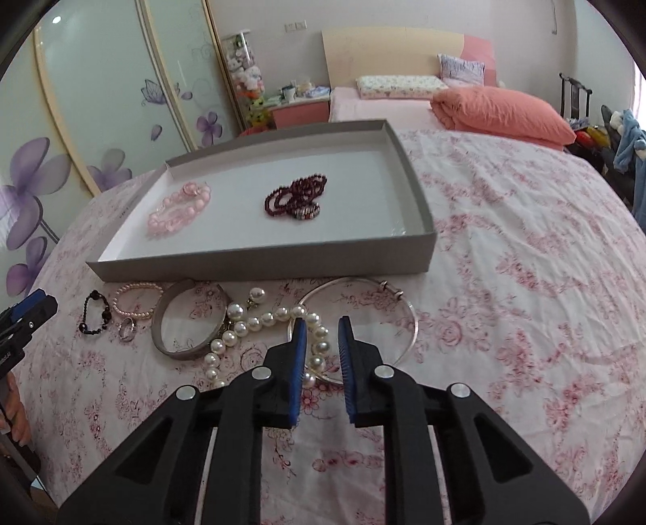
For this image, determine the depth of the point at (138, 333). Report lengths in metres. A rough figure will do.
That's 0.15 metres.
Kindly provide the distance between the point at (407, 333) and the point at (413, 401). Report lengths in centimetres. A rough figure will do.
They're about 7 centimetres apart.
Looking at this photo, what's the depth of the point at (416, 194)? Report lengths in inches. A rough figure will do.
Roughly 7 inches.
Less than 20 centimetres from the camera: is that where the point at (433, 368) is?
yes
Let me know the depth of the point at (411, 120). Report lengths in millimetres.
Maybe 1085 millimetres.
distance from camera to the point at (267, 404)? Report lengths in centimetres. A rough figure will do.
Estimated at 7 centimetres.
